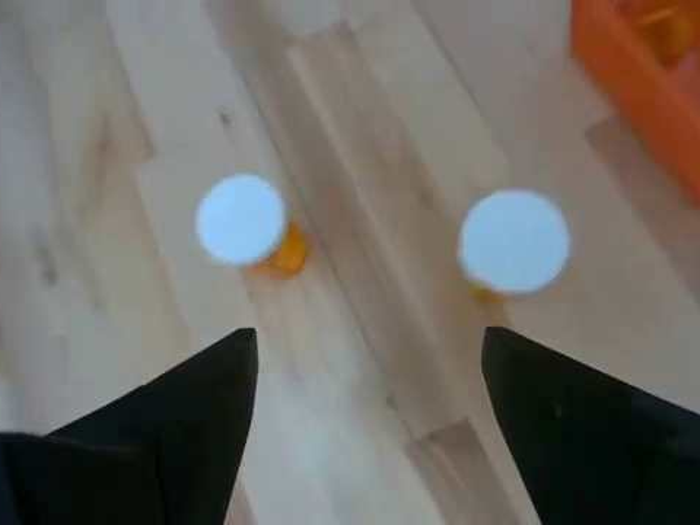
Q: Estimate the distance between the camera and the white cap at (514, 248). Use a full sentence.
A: The white cap at (514, 248) appears at a camera distance of 20.1 centimetres.
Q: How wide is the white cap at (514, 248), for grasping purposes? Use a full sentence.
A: The white cap at (514, 248) measures 4.5 centimetres across.
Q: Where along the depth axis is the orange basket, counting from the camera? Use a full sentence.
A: The orange basket is at a depth of 22.1 centimetres.
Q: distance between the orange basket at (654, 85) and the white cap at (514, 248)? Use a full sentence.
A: The distance separating the orange basket at (654, 85) and the white cap at (514, 248) is roughly 11.0 centimetres.
